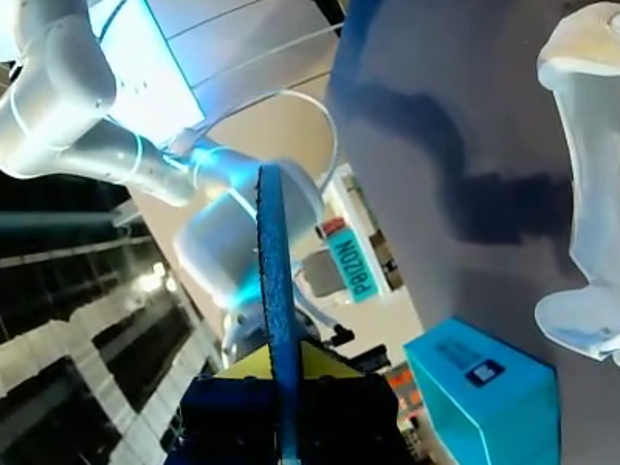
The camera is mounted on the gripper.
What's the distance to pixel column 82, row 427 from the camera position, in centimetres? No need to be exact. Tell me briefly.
The range from the camera to pixel column 82, row 427 is 316 cm.
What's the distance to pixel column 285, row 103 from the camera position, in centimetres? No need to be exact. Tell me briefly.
The range from the camera to pixel column 285, row 103 is 207 cm.
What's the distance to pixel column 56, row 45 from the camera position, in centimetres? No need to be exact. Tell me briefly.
The range from the camera to pixel column 56, row 45 is 24 cm.
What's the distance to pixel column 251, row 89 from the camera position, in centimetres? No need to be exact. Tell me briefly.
The range from the camera to pixel column 251, row 89 is 202 cm.
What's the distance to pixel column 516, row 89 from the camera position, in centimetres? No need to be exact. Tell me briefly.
The range from the camera to pixel column 516, row 89 is 25 cm.
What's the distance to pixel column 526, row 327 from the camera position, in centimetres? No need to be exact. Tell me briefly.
The range from the camera to pixel column 526, row 327 is 40 cm.
